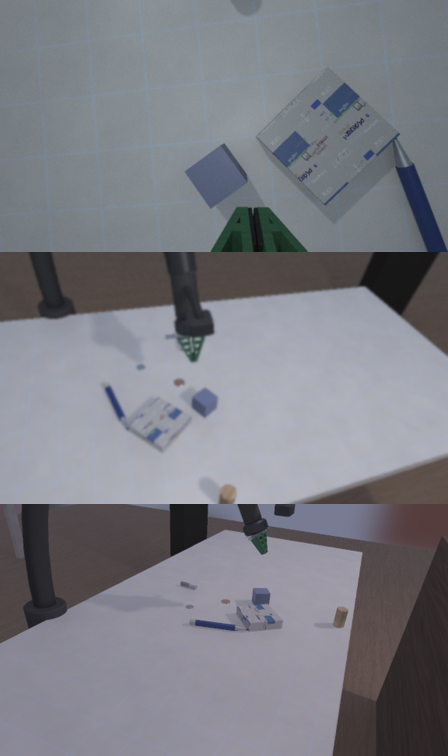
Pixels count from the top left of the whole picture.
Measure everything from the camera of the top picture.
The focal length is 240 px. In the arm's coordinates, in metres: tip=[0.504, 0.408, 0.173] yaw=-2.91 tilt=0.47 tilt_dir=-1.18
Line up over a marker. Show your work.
Marker: at (418, 200)
Spot straight below the gripper: (248, 165)
Gap right in the image ≈ 0.149 m
Gap up in the image ≈ -0.025 m
Image right, in the arm's axes = (cos(yaw), sin(yaw)) = (cos(-2.91), sin(-2.91)) = (-0.973, -0.230)
Image up, in the arm's axes = (-sin(yaw), cos(yaw)) = (0.230, -0.973)
Move = gap right × image right + gap up × image up = 0.149 × (-0.973, -0.230) + (-0.025) × (0.230, -0.973) = (-0.151, -0.010) m
Goal = tip + move = (0.504, 0.408) + (-0.151, -0.010) = (0.353, 0.398) m
Length of the move = √((-0.151)² + (-0.010)²) = 0.151 m
Lined up already (within 0.02 m)? 0.151 ≥ 0.02, so no
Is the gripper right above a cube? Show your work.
Cube: at (217, 176)
Spot straight below the gripper: (248, 165)
Gap right in the image ≈ -0.026 m
Gap up in the image ≈ -0.003 m
Image right, in the arm's axes = (cos(yaw), sin(yaw)) = (cos(-2.91), sin(-2.91)) = (-0.973, -0.230)
Image up, in the arm's axes = (-sin(yaw), cos(yaw)) = (0.230, -0.973)
Move = gap right × image right + gap up × image up = -0.026 × (-0.973, -0.230) + (-0.003) × (0.230, -0.973) = (0.025, 0.009) m
Goal = tip + move = (0.504, 0.408) + (0.025, 0.009) = (0.529, 0.417) m
Length of the move = √(0.025² + 0.009²) = 0.027 m
Lined up (within 0.02 m)? 0.027 ≥ 0.02, so no
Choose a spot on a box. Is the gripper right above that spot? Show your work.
Box: at (327, 135)
Spot straight below the gripper: (248, 165)
Gap right in the image ≈ 0.068 m
Gap up in the image ≈ 0.032 m
Image right, in the arm's axes = (cos(yaw), sin(yaw)) = (cos(-2.91), sin(-2.91)) = (-0.973, -0.230)
Image up, in the arm's axes = (-sin(yaw), cos(yaw)) = (0.230, -0.973)
Move = gap right × image right + gap up × image up = 0.068 × (-0.973, -0.230) + 0.032 × (0.230, -0.973) = (-0.059, -0.047) m
Goal = tip + move = (0.504, 0.408) + (-0.059, -0.047) = (0.445, 0.361) m
Length of the move = √((-0.059)² + (-0.047)²) = 0.075 m
Lined up (within 0.02 m)? 0.075 ≥ 0.02, so no
